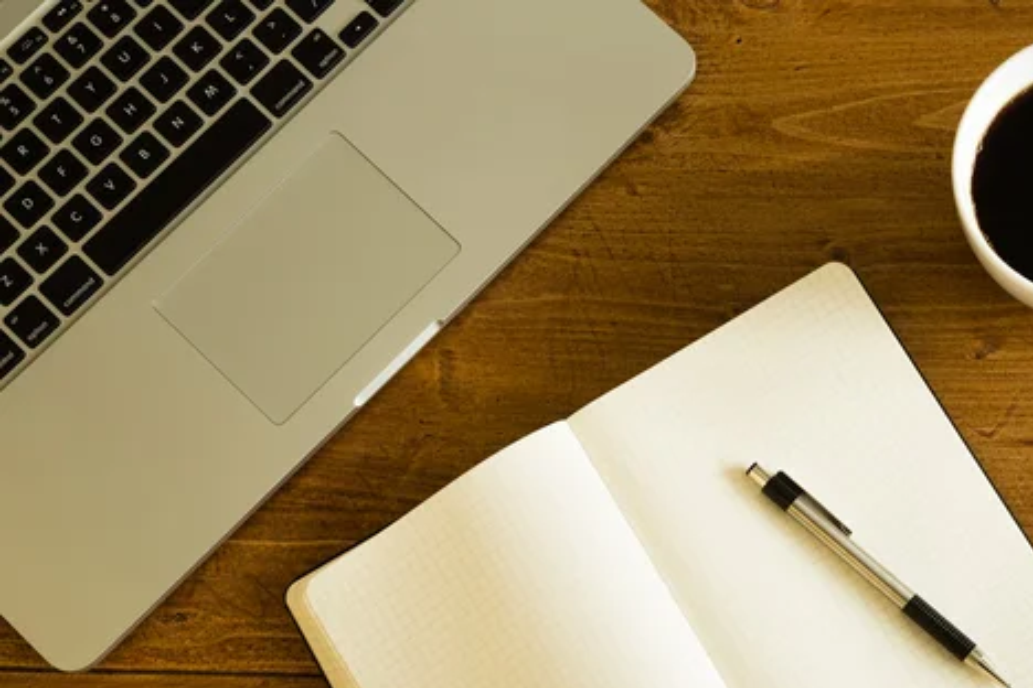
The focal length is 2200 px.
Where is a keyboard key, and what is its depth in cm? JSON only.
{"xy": [177, 186], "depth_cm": 82.7}
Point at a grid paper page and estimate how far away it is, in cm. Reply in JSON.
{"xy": [804, 600], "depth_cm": 81.5}
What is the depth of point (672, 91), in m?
0.841
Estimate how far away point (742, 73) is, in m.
0.859
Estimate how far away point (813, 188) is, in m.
0.851
